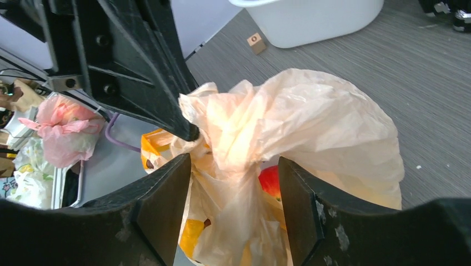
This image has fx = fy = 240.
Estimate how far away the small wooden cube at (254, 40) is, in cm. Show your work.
Physical span ≈ 4.4 cm
Opposite edges: (251, 35), (261, 51)
Apparent span = √((261 - 251)² + (51 - 35)²) = 19 px
Depth = focal length × physical span / apparent span = 240 × 4.4 / 19 = 55.6 cm
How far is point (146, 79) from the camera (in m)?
0.135
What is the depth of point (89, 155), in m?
0.730
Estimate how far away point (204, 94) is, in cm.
12.4
